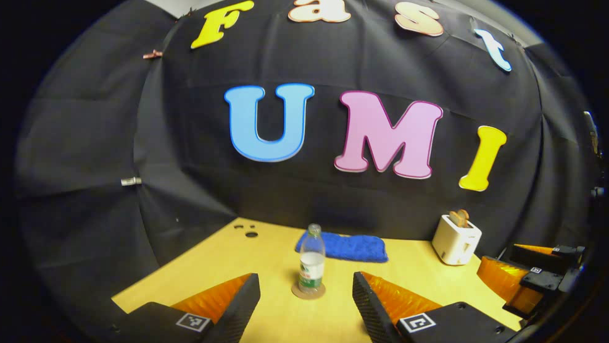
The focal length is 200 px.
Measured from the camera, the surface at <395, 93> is 56.7 centimeters away.
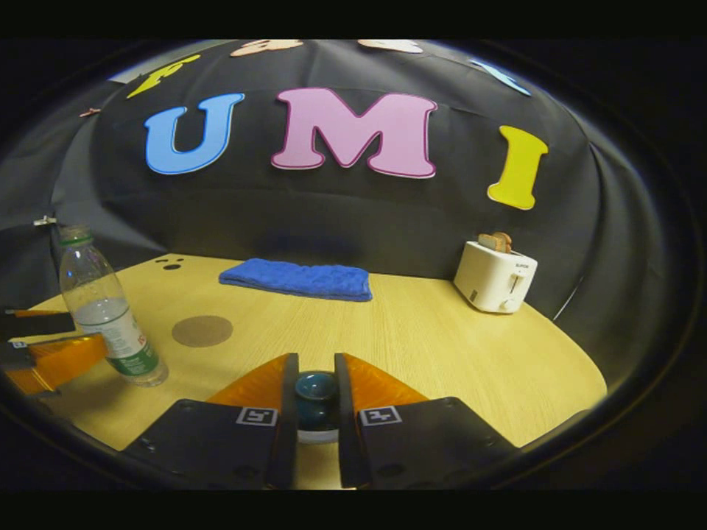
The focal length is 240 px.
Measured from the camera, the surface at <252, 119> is 46.7 centimeters away.
